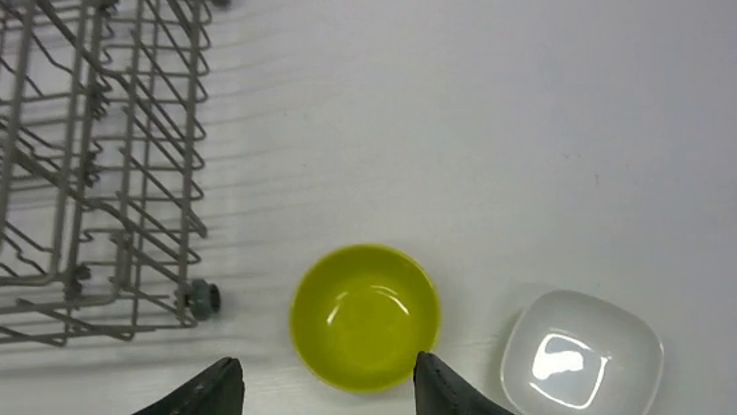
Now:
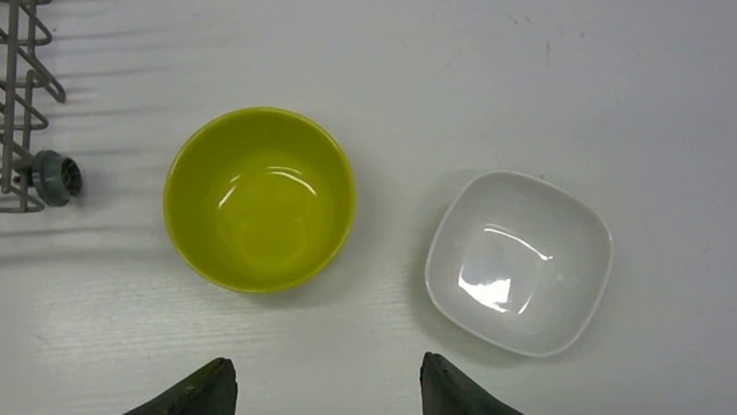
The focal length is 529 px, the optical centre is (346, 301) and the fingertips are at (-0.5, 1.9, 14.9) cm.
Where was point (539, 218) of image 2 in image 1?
[595, 325]
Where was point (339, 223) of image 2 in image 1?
[427, 330]
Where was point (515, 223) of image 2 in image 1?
[575, 329]
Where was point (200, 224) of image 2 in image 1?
[315, 333]
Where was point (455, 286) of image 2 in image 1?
[526, 383]
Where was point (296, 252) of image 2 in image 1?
[390, 355]
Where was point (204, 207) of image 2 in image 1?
[318, 319]
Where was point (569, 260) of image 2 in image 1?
[625, 361]
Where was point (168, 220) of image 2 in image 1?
[292, 330]
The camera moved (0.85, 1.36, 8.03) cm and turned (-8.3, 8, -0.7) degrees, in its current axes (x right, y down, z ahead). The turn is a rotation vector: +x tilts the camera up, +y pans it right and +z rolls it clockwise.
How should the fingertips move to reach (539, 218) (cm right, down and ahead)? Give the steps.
In image 1: (595, 325)
Lens distortion: small
Corrected for the turn = (595, 325) rotated by (8.3, -8, 0.7) degrees = (511, 251)
Shift in y = 251 - 218 = 33 px
Pixels from centre = 251 - 301 = -50 px
Depth = (focal length · move down - pixels from centre · move ahead) / shift = (529 · 1.36 - (-50) · 8.03) / 33 = (719.44 - (-401.5)) / 33 = 1120.94 / 33 = 34.0 cm
Right of the camera = (x - centre x) · depth / focal length = (539 - 346) · 34.0 / 529 = 12.4 cm
Down from the camera = (y - centre y) · depth / focal length = (218 - 301) · 34.0 / 529 = -5.3 cm
Offset = (right, down, depth) - fingertips = (12.4, -5.3, 34.0) - (-0.5, 1.9, 14.9) = (12.9, -7.2, 19.1) cm
If I closed now, would that point be between the fingertips? no
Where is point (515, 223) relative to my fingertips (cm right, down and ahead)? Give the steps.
In image 1: (575, 329)
Lens distortion: small
Corrected for the turn = (575, 329) rotated by (8.3, -8, 0.7) degrees = (492, 255)
Shift in y = 255 - 223 = 32 px
Pixels from centre = 255 - 301 = -46 px
Depth = (focal length · move down - pixels from centre · move ahead) / shift = (529 · 1.36 - (-46) · 8.03) / 32 = (719.44 - (-369.38)) / 32 = 1088.82 / 32 = 34.0 cm
Right of the camera = (x - centre x) · depth / focal length = (515 - 346) · 34.0 / 529 = 10.9 cm
Down from the camera = (y - centre y) · depth / focal length = (223 - 301) · 34.0 / 529 = -5.0 cm
Offset = (right, down, depth) - fingertips = (10.9, -5.0, 34.0) - (-0.5, 1.9, 14.9) = (11.4, -6.9, 19.1) cm
If I closed now, would that point be between the fingertips? no
